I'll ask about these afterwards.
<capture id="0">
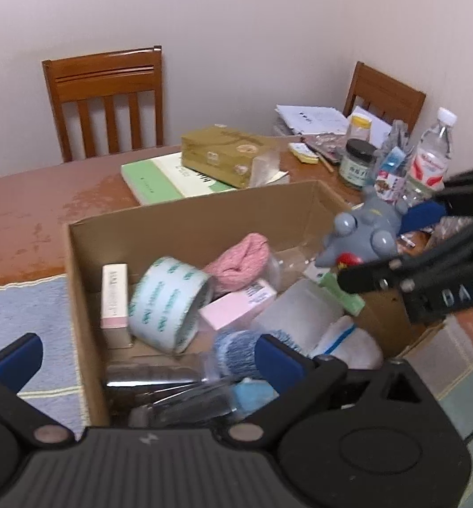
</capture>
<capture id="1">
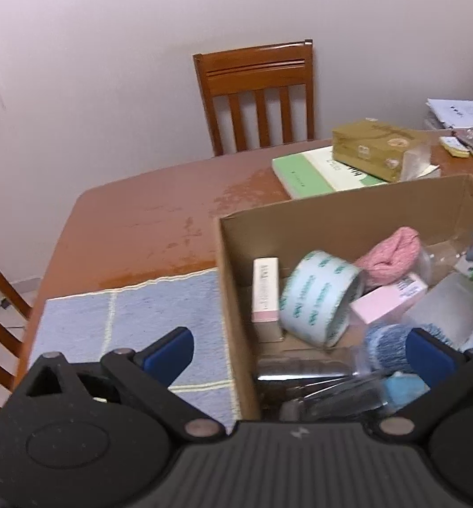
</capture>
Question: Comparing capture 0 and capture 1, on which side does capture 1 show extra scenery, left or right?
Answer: left

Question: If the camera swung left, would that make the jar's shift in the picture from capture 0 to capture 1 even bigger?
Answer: yes

